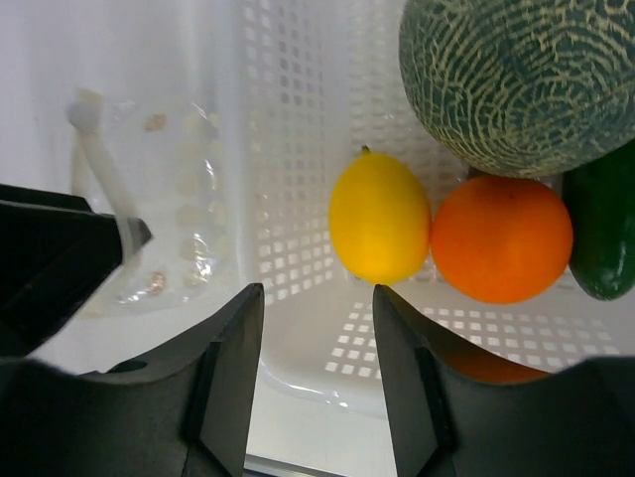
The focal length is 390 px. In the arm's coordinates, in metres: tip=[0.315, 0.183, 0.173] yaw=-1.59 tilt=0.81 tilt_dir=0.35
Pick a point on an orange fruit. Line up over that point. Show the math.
Orange fruit: pixel (501, 240)
Spot straight below the gripper: (374, 255)
Error right in the image ≈ 0.070 m
Error up in the image ≈ 0.012 m
Image right, in the arm's axes = (cos(yaw), sin(yaw)) = (cos(-1.59), sin(-1.59)) = (-0.019, -1.000)
Image up, in the arm's axes = (-sin(yaw), cos(yaw)) = (1.000, -0.019)
Move = error right × image right + error up × image up = 0.070 × (-0.019, -1.000) + 0.012 × (1.000, -0.019) = (0.011, -0.070) m
New position = tip + move = (0.315, 0.183) + (0.011, -0.070) = (0.326, 0.113) m
Distance to move = √(0.011² + (-0.070)²) = 0.071 m
Lined up already (within 0.02 m)? 0.071 ≥ 0.02, so no
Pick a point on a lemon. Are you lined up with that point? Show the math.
Lemon: pixel (380, 221)
Spot straight below the gripper: (374, 255)
Error right in the image ≈ 0.004 m
Error up in the image ≈ 0.021 m
Image right, in the arm's axes = (cos(yaw), sin(yaw)) = (cos(-1.59), sin(-1.59)) = (-0.019, -1.000)
Image up, in the arm's axes = (-sin(yaw), cos(yaw)) = (1.000, -0.019)
Move = error right × image right + error up × image up = 0.004 × (-0.019, -1.000) + 0.021 × (1.000, -0.019) = (0.021, -0.004) m
New position = tip + move = (0.315, 0.183) + (0.021, -0.004) = (0.336, 0.179) m
Distance to move = √(0.021² + (-0.004)²) = 0.021 m
Lined up (within 0.02 m)? 0.021 ≥ 0.02, so no
